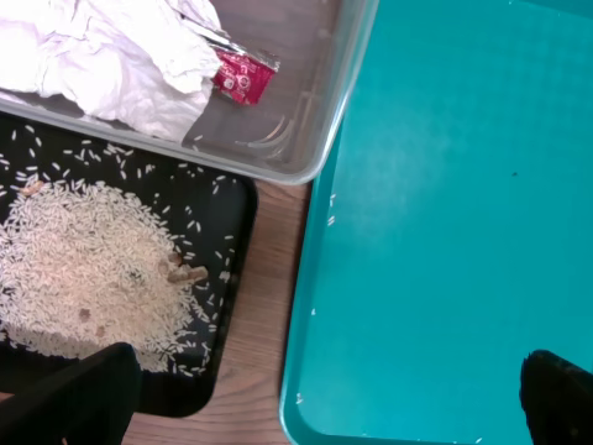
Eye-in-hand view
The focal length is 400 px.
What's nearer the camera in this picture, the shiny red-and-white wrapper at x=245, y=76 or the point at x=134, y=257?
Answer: The shiny red-and-white wrapper at x=245, y=76
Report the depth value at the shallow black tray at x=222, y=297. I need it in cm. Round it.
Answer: 33 cm
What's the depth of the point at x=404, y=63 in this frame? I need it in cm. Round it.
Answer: 31 cm
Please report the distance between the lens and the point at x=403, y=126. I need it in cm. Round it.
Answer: 32 cm
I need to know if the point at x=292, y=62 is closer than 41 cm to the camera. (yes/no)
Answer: Yes
